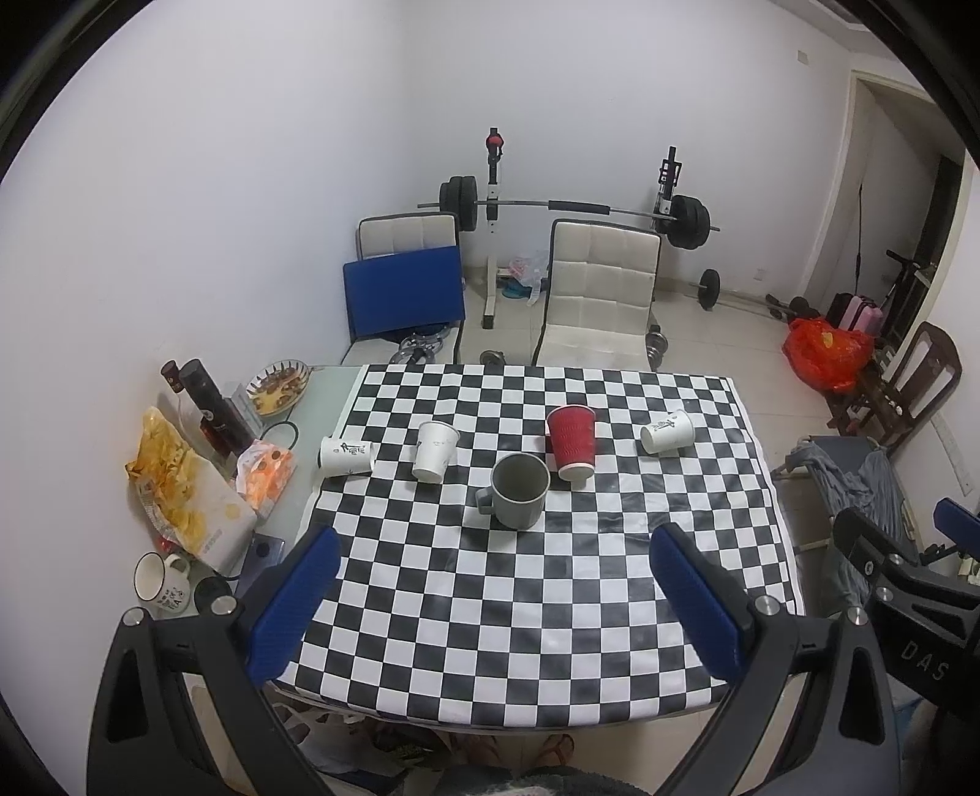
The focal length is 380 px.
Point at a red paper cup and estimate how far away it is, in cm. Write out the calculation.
Location: (569, 424)
Endpoints: (570, 405), (570, 481)
Apparent span = 481 - 405 = 76 px
Actual span: about 12.2 cm
Depth = focal length * actual span / apparent span = 380 * 12.2 / 76 = 61.0 cm
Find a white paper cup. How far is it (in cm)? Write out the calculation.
Location: (437, 438)
Endpoints: (421, 482), (442, 422)
Apparent span = sqrt((442 - 421)^2 + (482 - 422)^2) = 64 px
Actual span: about 10.0 cm
Depth = focal length * actual span / apparent span = 380 * 10.0 / 64 = 59.4 cm
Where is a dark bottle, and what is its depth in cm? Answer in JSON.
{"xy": [195, 379], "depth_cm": 45.3}
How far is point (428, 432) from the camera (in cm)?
59.2
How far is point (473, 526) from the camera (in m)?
0.55
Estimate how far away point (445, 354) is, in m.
1.24
